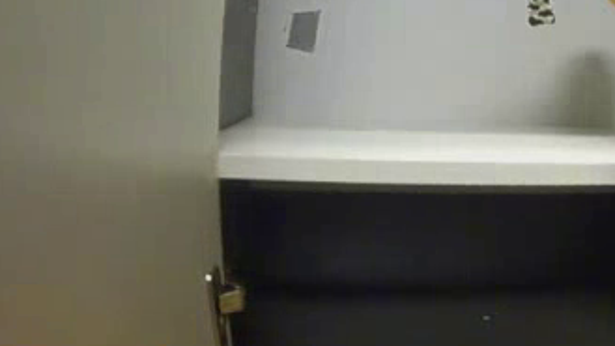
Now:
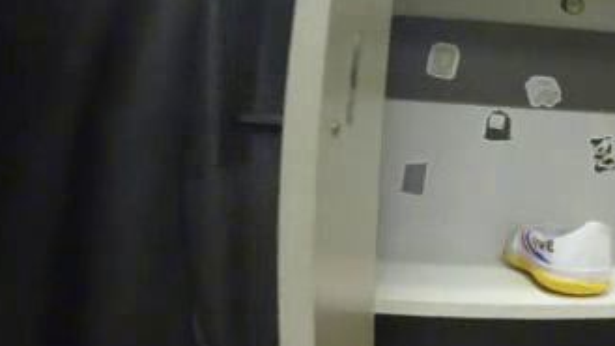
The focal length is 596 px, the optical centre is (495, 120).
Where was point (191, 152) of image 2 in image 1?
hidden
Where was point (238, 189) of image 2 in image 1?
hidden
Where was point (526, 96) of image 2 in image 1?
out of view
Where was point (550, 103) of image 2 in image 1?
out of view
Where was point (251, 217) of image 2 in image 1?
hidden
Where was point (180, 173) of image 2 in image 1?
hidden
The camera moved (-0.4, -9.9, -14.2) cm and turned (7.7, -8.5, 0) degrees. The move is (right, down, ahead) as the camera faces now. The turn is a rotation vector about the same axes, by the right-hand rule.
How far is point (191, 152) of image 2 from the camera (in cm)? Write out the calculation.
Match in image 1: hidden, so can't triangulate
Estimated depth ≈ 93.4 cm
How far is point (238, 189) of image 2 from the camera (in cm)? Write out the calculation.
Match in image 1: hidden, so can't triangulate
Estimated depth ≈ 95.2 cm
